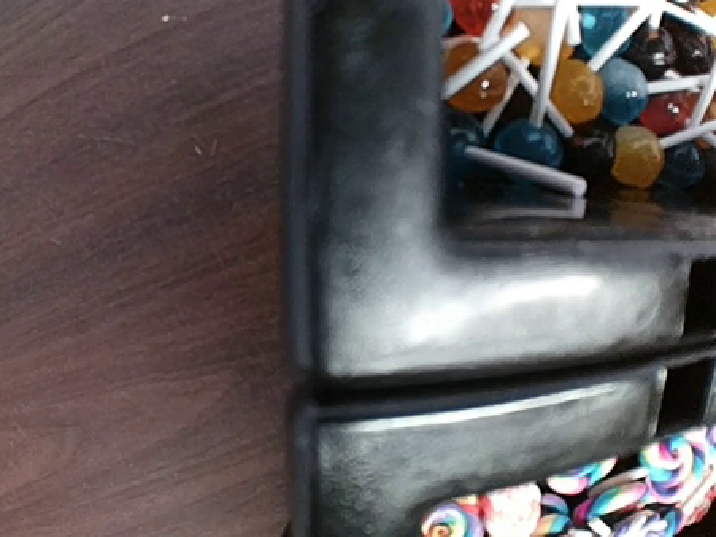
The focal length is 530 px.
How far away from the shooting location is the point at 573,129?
0.104m

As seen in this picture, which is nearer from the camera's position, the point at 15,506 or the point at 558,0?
the point at 558,0

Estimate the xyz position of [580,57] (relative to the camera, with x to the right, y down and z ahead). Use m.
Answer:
(0.049, -0.045, 0.103)

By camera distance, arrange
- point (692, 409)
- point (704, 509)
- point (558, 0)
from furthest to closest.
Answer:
point (704, 509)
point (558, 0)
point (692, 409)

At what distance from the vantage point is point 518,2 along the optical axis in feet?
0.315

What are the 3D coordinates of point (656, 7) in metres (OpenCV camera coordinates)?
(0.069, -0.059, 0.100)

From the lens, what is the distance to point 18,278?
18.6 centimetres

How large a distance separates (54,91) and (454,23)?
0.166 meters

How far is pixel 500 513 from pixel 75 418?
16.5 cm

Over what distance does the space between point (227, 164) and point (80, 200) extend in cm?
6.1

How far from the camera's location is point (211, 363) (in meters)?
0.190

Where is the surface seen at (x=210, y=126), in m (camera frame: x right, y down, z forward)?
(-0.054, -0.052, 0.185)

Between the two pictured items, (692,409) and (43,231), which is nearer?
(692,409)

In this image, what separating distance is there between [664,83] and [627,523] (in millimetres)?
114

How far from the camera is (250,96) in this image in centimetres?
18.5

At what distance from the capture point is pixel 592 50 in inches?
4.00

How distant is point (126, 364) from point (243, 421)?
0.050m

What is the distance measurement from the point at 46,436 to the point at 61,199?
0.098m

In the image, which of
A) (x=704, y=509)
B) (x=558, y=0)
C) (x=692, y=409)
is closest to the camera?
(x=692, y=409)

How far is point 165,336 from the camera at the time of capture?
0.189 meters

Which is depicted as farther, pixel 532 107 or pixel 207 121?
pixel 207 121

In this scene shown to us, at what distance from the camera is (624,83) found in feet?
0.335

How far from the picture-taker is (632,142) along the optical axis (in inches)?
4.05
